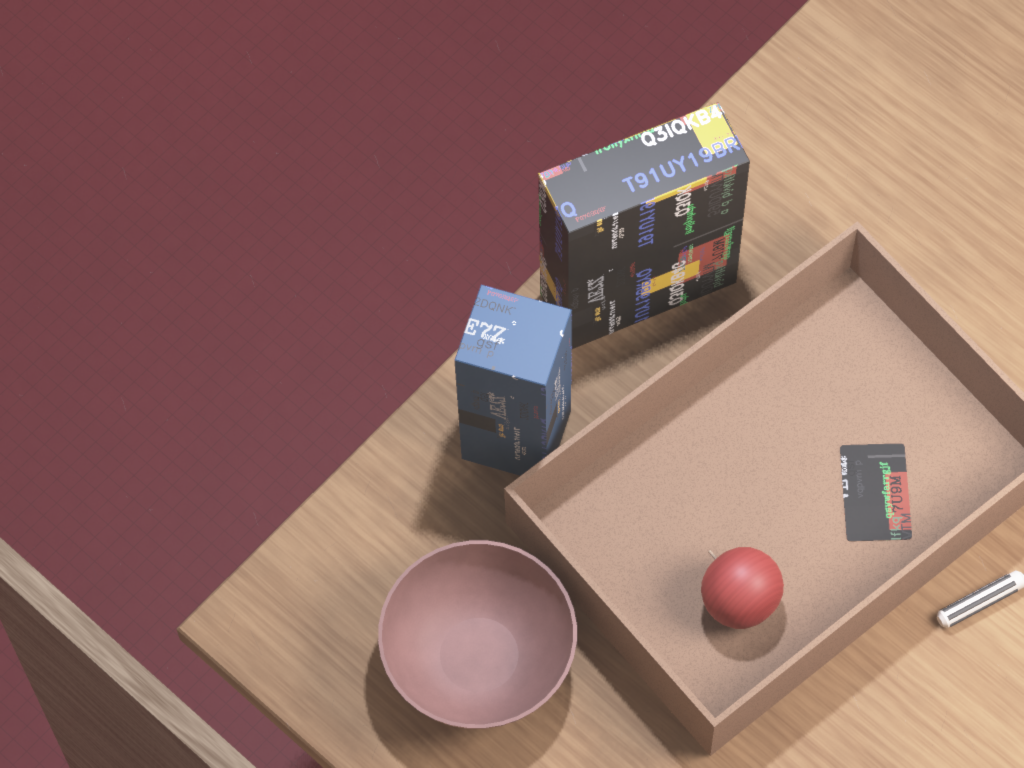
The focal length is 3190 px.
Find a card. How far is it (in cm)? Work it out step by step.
Pixel: (875, 492)
Edges: (872, 444), (879, 540)
Size in pixels = √((879 − 872)² + (540 − 444)²) = 96 px
True size ≈ 8.4 cm
Distance from the camera = focal length × true size / size in pixels = 3190 × 8.4 / 96 = 279.1 cm
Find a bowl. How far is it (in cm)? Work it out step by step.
Pixel: (477, 634)
Edges: (378, 635), (576, 635)
Size in pixels = 576 − 378 = 198 px
True size ≈ 15.8 cm
Distance from the camera = focal length × true size / size in pixels = 3190 × 15.8 / 198 = 254.6 cm
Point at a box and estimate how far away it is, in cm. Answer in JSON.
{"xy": [643, 223], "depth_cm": 254.6}
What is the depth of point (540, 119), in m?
3.507
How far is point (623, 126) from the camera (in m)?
3.502
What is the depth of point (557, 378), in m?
2.533
